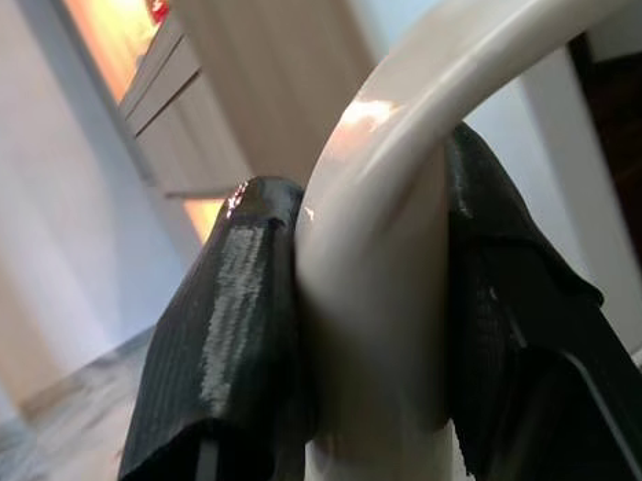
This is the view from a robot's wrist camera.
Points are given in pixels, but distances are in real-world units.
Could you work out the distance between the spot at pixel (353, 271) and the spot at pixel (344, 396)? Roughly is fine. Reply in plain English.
Roughly 2 cm.
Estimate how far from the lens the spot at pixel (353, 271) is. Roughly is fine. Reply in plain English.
The depth is 6 cm.
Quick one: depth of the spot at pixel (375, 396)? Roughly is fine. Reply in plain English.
It's about 7 cm away.
